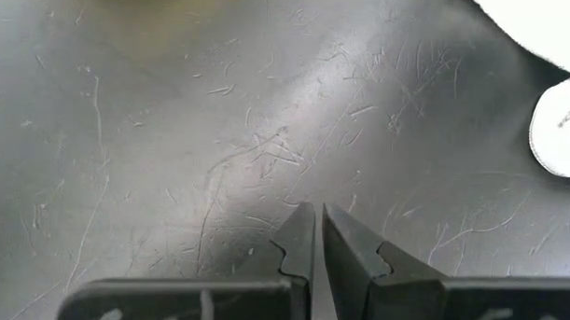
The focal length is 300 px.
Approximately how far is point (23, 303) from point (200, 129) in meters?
0.116

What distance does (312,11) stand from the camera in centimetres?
20.5

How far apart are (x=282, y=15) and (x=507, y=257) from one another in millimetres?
213

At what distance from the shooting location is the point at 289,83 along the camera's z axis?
189mm

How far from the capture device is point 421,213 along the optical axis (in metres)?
0.182

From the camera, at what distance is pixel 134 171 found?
0.534ft

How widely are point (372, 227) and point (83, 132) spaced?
0.554ft

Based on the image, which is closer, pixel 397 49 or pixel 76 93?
pixel 76 93

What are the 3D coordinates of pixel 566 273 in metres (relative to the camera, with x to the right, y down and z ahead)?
(0.184, 0.074, 0.190)

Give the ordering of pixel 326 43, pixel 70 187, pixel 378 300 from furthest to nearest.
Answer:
pixel 326 43 > pixel 70 187 > pixel 378 300

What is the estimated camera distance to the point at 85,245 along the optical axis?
0.151 m

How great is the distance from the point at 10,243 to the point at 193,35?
14.5cm

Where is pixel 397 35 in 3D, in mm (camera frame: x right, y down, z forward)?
(80, -87, 211)

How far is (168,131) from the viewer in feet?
0.559

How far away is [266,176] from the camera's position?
173 mm

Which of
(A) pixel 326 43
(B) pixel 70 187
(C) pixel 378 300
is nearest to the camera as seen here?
(C) pixel 378 300

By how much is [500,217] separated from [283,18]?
0.633 feet

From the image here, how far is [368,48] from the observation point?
20.5 centimetres

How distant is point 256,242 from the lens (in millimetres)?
164

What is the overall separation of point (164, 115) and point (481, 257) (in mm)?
209

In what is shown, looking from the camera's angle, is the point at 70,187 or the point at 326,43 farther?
the point at 326,43

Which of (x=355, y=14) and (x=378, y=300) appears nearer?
(x=378, y=300)

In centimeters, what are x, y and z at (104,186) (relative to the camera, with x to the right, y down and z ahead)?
(-9.4, 1.4, 15.8)
